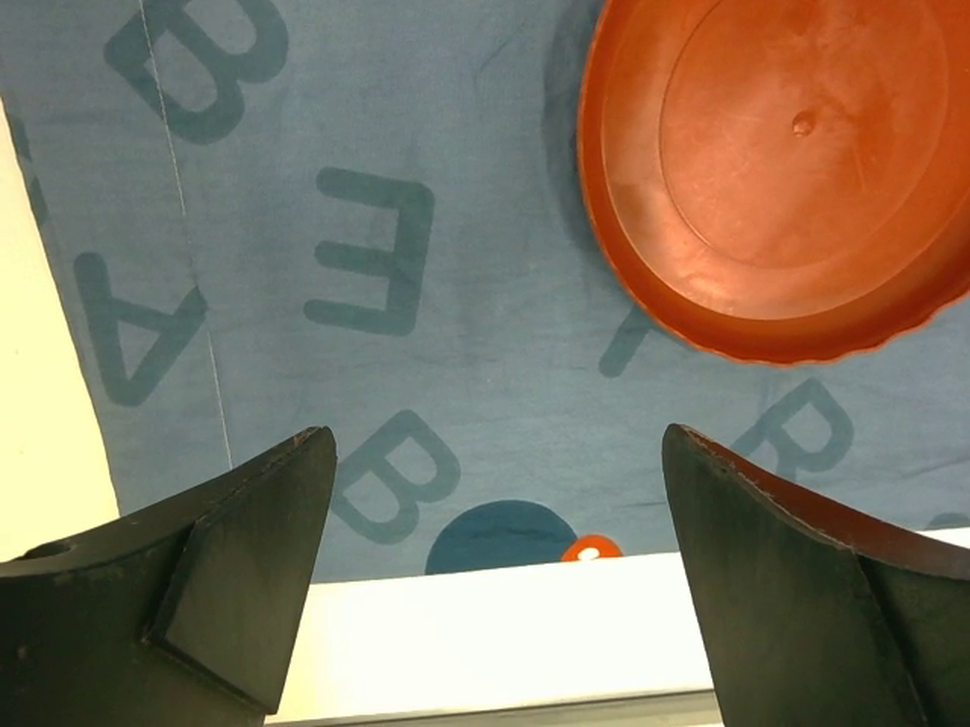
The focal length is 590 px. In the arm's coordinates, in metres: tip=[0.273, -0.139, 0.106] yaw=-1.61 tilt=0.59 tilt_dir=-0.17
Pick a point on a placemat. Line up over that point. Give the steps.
Placemat: at (381, 227)
Spot straight below the gripper: (479, 349)
Error right in the image ≈ -0.036 m
Error up in the image ≈ 0.048 m
Image right, in the arm's axes = (cos(yaw), sin(yaw)) = (cos(-1.61), sin(-1.61)) = (-0.039, -0.999)
Image up, in the arm's axes = (-sin(yaw), cos(yaw)) = (0.999, -0.039)
Move = error right · image right + error up · image up = -0.036 · (-0.039, -0.999) + 0.048 · (0.999, -0.039) = (0.049, 0.034) m
Target = tip + move = (0.273, -0.139) + (0.049, 0.034) = (0.322, -0.105) m
Length of the move = √(0.049² + 0.034²) = 0.060 m
Lined up to begin with (within 0.02 m)? 0.060 ≥ 0.02, so no
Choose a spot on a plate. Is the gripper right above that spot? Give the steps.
Plate: at (773, 168)
Spot straight below the gripper: (479, 349)
Error right in the image ≈ 0.109 m
Error up in the image ≈ 0.067 m
Image right, in the arm's axes = (cos(yaw), sin(yaw)) = (cos(-1.61), sin(-1.61)) = (-0.039, -0.999)
Image up, in the arm's axes = (-sin(yaw), cos(yaw)) = (0.999, -0.039)
Move = error right · image right + error up · image up = 0.109 · (-0.039, -0.999) + 0.067 · (0.999, -0.039) = (0.063, -0.112) m
Target = tip + move = (0.273, -0.139) + (0.063, -0.112) = (0.336, -0.251) m
Length of the move = √(0.063² + (-0.112)²) = 0.129 m
Lined up (within 0.02 m)? 0.129 ≥ 0.02, so no
